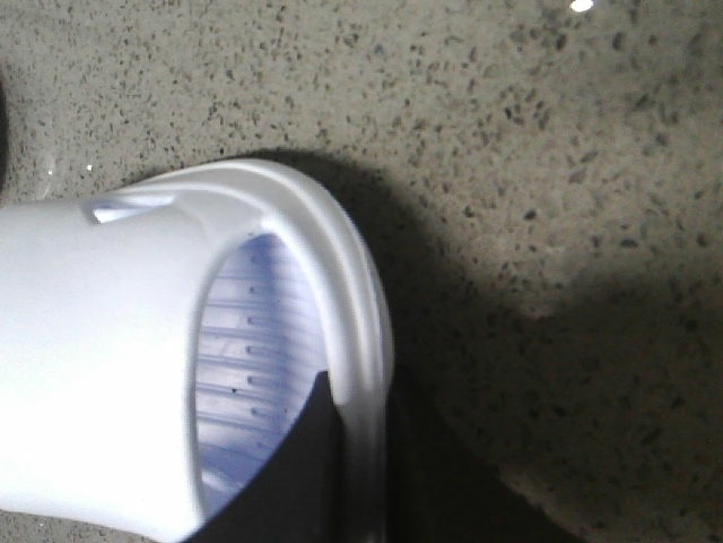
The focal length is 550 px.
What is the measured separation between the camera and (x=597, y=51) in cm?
10.6

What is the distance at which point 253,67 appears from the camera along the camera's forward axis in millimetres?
162

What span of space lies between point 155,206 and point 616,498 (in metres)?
0.132

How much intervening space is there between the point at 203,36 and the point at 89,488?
0.434ft

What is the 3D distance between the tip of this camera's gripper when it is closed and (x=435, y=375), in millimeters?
23

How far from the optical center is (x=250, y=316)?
0.505ft

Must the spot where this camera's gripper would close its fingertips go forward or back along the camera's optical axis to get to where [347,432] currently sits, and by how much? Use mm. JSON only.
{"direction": "back", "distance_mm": 26}

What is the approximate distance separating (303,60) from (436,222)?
0.060 metres

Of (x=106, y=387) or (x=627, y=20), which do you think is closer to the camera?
(x=627, y=20)

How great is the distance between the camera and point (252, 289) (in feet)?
0.496

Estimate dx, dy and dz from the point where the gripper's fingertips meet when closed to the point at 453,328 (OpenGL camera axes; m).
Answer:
(0.020, 0.016, -0.012)

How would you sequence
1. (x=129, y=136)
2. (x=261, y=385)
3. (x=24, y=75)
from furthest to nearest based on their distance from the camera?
(x=24, y=75)
(x=129, y=136)
(x=261, y=385)

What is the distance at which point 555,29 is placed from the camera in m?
0.110

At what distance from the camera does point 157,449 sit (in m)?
0.127

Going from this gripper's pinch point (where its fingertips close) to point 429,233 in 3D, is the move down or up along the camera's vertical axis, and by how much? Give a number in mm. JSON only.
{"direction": "up", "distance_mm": 38}

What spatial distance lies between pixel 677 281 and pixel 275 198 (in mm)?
84

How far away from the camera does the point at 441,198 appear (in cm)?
12.8

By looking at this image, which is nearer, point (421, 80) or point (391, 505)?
point (391, 505)

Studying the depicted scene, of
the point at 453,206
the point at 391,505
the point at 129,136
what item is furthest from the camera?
the point at 129,136

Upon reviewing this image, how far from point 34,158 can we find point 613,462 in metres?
0.254

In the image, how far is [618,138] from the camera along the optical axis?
4.13 inches

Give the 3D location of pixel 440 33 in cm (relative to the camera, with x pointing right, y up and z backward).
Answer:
(1.7, 5.1, -12.5)

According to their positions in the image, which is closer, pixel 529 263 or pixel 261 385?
pixel 529 263

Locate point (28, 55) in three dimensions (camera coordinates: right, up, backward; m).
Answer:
(-0.147, 0.089, -0.244)

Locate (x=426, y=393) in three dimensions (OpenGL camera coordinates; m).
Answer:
(0.015, -0.032, -0.135)

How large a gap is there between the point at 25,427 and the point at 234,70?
113 millimetres

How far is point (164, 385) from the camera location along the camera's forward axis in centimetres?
12.7
